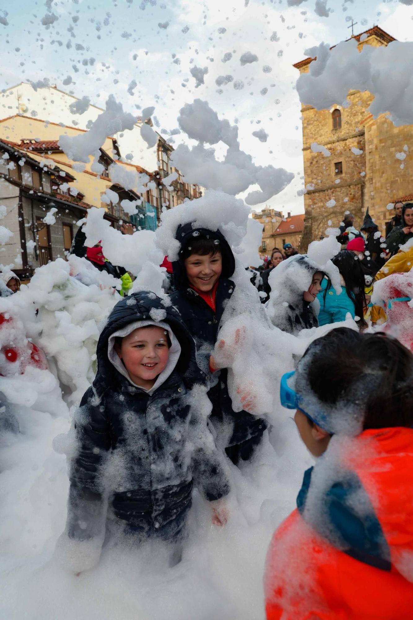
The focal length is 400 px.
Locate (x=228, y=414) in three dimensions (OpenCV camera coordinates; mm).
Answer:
(113, 547, 2078)

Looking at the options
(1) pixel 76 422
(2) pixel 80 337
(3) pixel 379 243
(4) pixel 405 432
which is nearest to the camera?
(4) pixel 405 432

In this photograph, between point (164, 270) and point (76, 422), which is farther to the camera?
point (164, 270)

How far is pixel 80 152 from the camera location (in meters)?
2.47

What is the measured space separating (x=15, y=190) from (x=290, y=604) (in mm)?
16975

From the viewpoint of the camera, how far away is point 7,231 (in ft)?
11.5

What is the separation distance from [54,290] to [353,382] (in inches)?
126

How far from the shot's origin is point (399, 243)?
4531 millimetres

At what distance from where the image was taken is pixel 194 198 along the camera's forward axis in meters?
2.27

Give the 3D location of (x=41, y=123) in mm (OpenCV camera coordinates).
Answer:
(-7342, -8284, 17625)

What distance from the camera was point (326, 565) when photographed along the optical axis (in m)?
0.85

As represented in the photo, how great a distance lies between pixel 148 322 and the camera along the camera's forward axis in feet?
5.33

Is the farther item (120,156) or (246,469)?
(120,156)

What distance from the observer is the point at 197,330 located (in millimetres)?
2053

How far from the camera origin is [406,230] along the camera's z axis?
404 cm

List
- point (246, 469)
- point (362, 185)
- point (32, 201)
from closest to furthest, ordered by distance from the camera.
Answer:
point (246, 469) < point (32, 201) < point (362, 185)

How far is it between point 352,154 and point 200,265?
24.0 meters

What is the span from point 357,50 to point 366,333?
2.03 metres

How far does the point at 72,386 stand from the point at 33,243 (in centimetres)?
1477

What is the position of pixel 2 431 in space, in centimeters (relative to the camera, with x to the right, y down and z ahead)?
(-130, 78, 254)

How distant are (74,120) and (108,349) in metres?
2.30

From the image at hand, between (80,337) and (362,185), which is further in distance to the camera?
(362,185)

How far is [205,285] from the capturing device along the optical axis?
2031mm
